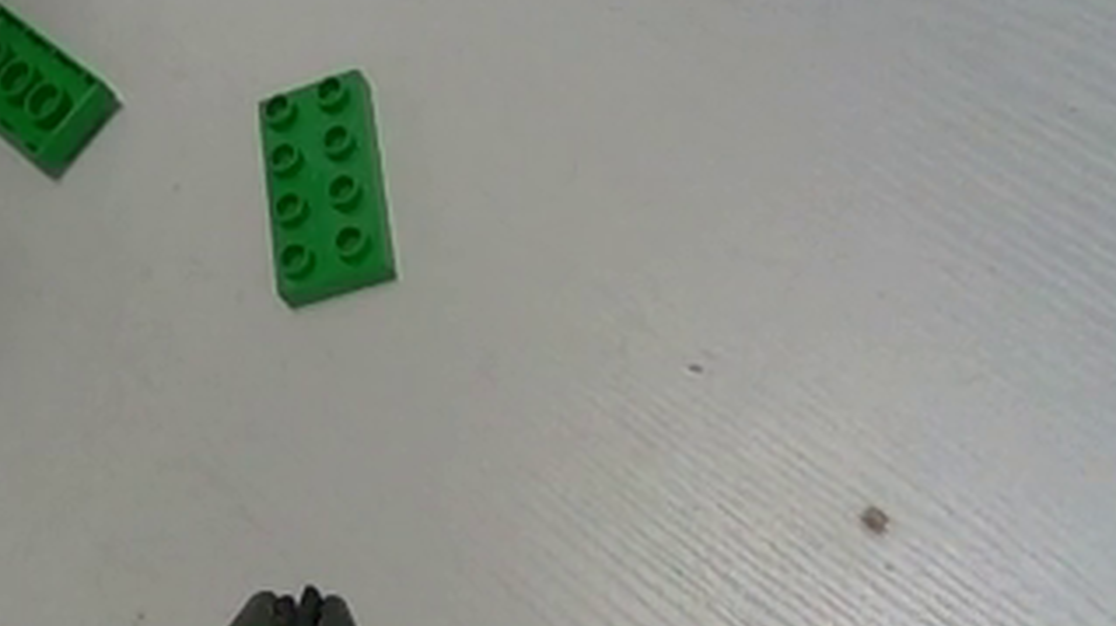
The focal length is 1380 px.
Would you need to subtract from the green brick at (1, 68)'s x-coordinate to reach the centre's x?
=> No
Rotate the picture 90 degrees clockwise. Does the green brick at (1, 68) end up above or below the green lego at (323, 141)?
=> Above
